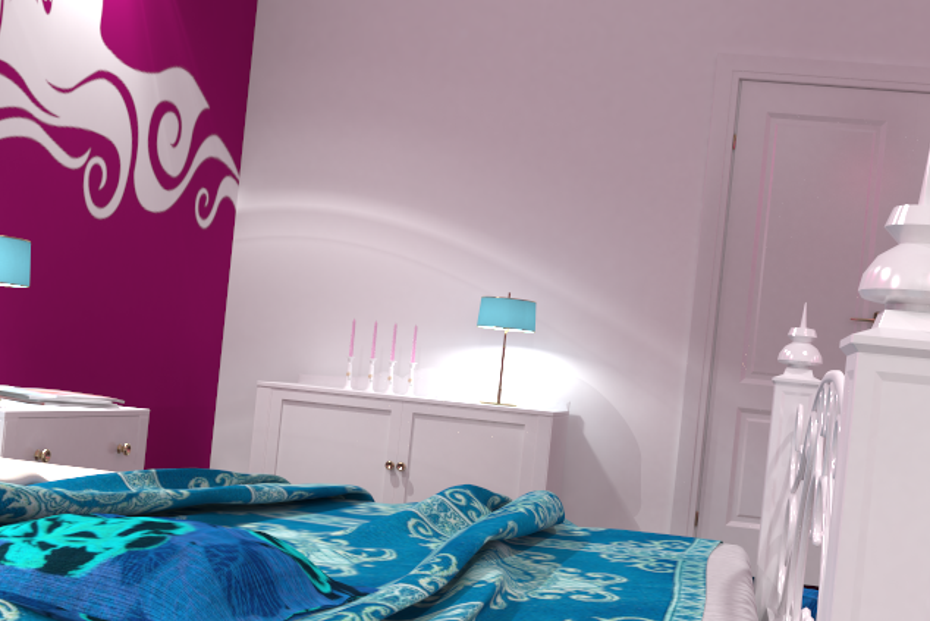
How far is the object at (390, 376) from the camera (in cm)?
513.5
